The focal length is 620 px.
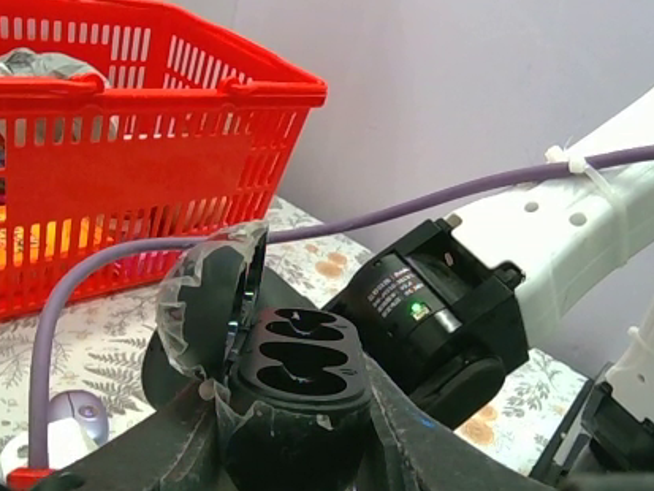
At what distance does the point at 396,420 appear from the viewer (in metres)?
0.096

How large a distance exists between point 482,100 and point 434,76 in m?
0.075

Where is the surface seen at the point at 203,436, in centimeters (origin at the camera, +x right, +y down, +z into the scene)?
(-1.9, 2.9, 9.3)

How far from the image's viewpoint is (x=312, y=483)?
0.092 metres

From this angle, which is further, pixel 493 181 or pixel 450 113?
pixel 450 113

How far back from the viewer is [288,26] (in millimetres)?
977

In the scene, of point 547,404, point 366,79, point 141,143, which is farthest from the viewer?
point 366,79

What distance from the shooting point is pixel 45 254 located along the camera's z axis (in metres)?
0.559

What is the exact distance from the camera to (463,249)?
0.295 metres

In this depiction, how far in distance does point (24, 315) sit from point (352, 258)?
454 millimetres

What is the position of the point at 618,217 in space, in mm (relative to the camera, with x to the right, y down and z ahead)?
(135, -12, 294)

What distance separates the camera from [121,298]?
2.149 feet

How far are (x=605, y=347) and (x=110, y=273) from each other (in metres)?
0.634

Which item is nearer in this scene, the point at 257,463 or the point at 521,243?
the point at 257,463

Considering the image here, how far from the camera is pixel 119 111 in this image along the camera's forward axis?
1.692 feet

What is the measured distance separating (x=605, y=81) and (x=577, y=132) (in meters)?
0.064

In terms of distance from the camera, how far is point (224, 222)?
0.718 meters

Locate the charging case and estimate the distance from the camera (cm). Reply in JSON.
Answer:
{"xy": [300, 384], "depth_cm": 10.1}
